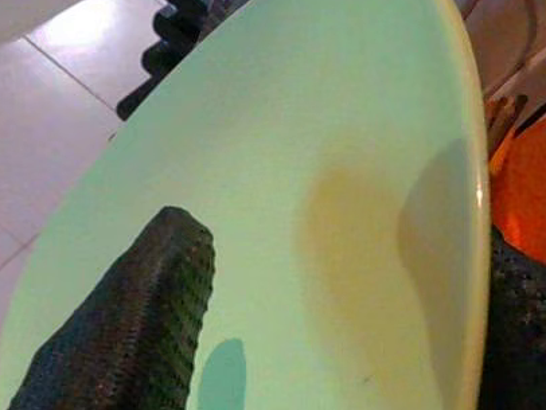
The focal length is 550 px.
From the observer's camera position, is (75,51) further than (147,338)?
Yes

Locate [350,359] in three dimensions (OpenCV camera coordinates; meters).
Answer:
(0.015, 0.030, 0.106)

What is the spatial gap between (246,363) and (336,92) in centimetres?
7.3

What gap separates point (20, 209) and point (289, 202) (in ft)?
2.433

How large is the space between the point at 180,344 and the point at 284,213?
0.077 meters

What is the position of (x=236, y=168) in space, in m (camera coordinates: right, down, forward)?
(-0.012, -0.013, 0.184)

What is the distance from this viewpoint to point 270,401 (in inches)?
4.85

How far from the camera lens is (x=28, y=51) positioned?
2.930ft

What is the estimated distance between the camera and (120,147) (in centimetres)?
24.7

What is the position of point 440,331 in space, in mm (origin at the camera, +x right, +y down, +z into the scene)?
(24, 18, 77)

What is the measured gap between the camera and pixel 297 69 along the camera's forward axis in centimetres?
15.9

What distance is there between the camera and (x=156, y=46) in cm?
66.9

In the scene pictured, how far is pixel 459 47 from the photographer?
0.089 m

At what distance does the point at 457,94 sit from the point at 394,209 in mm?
27

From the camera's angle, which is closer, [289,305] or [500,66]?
[289,305]

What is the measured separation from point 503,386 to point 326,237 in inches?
2.54

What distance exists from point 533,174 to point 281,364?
0.228 metres

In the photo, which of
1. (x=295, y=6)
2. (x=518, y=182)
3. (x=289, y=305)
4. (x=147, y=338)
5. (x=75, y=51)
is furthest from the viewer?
(x=75, y=51)

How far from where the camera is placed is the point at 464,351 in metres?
0.071

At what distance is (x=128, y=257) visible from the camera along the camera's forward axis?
8.5cm

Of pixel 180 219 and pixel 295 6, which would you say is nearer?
pixel 180 219

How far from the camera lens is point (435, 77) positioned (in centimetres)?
9.4

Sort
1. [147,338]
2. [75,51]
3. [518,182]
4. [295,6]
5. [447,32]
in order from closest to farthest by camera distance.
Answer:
[147,338], [447,32], [295,6], [518,182], [75,51]
